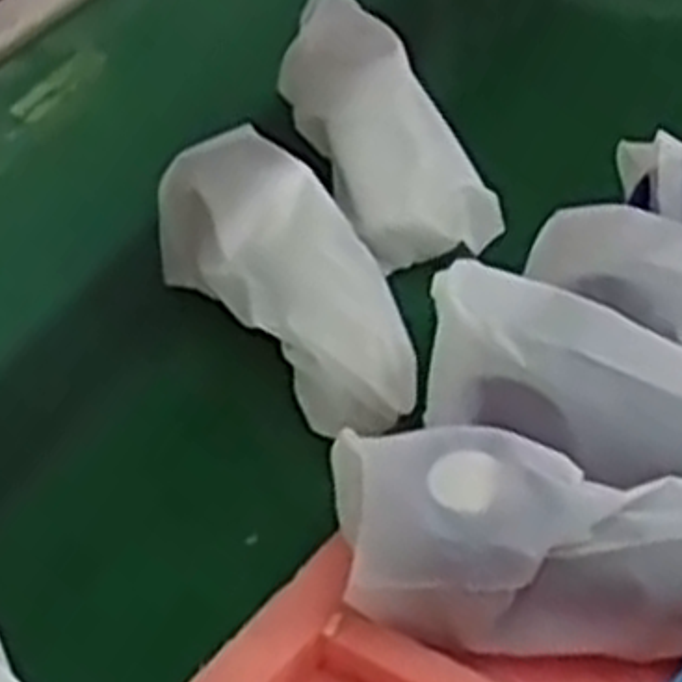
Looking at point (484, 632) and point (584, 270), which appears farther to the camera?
point (584, 270)

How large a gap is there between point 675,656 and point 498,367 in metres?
0.117

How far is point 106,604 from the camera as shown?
0.601 meters

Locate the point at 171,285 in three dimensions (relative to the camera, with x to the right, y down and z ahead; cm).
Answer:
(-8.1, -2.7, 67.1)

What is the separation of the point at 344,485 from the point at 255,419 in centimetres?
14.7

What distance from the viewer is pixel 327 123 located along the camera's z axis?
727mm

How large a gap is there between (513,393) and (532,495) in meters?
0.060

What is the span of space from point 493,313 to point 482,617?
116 mm

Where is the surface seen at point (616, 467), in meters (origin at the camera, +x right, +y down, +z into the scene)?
(0.098, 0.045, 0.503)

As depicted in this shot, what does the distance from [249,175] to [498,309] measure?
7.01 inches

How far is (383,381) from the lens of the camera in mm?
569

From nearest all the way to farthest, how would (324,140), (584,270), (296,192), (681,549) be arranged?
(681,549)
(584,270)
(296,192)
(324,140)

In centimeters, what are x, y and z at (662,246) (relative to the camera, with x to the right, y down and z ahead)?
(13.3, -3.9, 57.7)

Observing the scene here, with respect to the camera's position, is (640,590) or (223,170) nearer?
(640,590)

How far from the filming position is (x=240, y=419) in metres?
0.627

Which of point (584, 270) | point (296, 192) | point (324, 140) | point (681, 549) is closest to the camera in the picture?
point (681, 549)

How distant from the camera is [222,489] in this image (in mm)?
613

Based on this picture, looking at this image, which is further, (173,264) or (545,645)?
(173,264)

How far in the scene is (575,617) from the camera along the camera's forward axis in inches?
18.29

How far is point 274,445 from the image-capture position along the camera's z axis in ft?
2.006

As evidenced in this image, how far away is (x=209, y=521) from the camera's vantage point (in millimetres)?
608

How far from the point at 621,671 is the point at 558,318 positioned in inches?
5.19

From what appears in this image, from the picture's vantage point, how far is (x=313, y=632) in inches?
18.57
